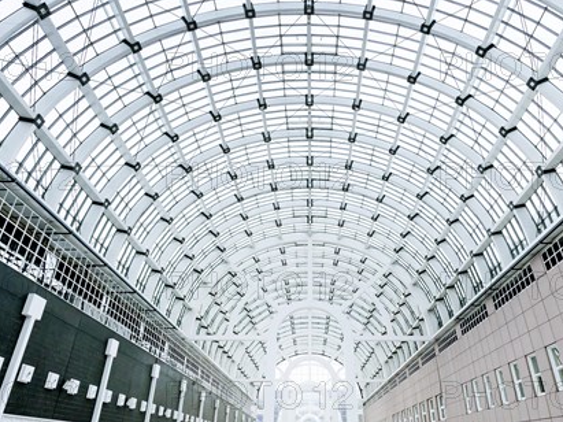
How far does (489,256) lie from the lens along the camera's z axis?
2986 centimetres

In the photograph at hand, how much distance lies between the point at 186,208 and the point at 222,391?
33.9 meters

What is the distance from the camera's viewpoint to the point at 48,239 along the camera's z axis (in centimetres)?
2016

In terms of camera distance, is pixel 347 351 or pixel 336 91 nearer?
pixel 336 91

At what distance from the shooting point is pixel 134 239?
2921cm

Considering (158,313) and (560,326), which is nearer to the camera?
(560,326)

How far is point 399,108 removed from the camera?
2783 cm

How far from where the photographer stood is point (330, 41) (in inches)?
964

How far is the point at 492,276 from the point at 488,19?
16.2 m

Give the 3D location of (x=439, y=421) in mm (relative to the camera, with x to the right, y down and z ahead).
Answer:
(12669, 16897, 36509)

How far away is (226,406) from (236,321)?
47.4ft

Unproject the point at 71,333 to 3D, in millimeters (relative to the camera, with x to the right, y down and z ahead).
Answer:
(-9210, 5401, 20688)

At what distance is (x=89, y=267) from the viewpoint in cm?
2360

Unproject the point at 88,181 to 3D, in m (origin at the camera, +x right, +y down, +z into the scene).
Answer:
(-9.54, -1.46, 23.26)

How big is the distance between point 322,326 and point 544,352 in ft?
180

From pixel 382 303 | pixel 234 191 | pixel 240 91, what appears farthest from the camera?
pixel 382 303

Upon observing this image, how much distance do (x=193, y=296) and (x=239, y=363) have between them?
31438 millimetres

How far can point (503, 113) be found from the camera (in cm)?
2315

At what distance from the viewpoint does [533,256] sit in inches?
865

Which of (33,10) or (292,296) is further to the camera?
(292,296)

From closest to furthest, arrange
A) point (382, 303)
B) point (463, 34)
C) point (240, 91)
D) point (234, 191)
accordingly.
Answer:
1. point (463, 34)
2. point (240, 91)
3. point (234, 191)
4. point (382, 303)

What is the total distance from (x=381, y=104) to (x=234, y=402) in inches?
2218

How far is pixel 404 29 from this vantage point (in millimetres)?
22715
